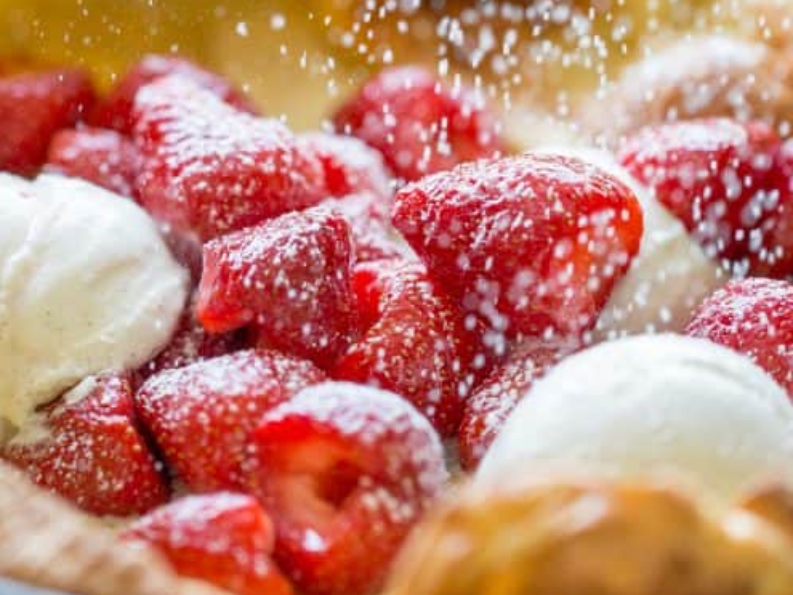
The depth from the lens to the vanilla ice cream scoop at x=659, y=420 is 468 millimeters.
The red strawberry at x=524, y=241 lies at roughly 511 millimeters from the camera.
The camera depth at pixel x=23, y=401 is 510 millimeters.
